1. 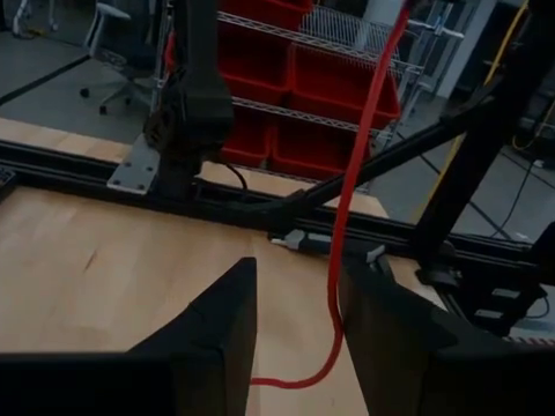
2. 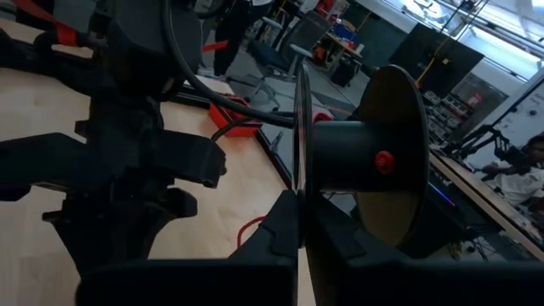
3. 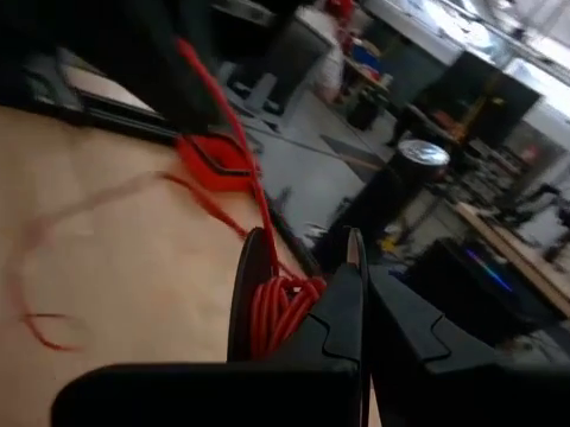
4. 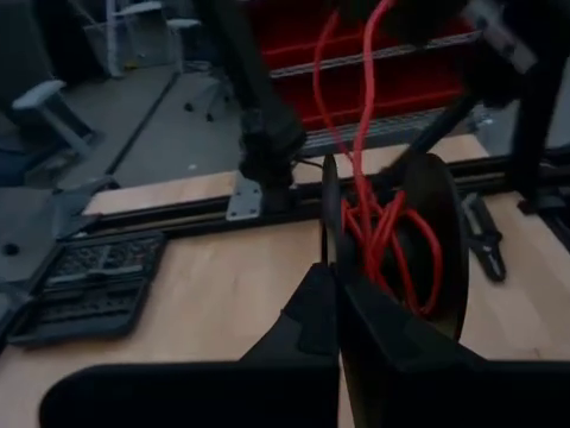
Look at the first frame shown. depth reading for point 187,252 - 42.6 centimetres
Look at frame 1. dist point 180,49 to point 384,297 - 40.5 centimetres
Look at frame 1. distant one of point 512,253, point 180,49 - point 512,253
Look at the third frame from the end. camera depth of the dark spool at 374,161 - 11.1 centimetres
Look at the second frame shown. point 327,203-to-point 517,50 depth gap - 415.9 centimetres
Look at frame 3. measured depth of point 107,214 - 47.7 centimetres
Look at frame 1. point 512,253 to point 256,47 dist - 155.1 centimetres
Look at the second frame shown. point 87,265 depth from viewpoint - 19.1 centimetres
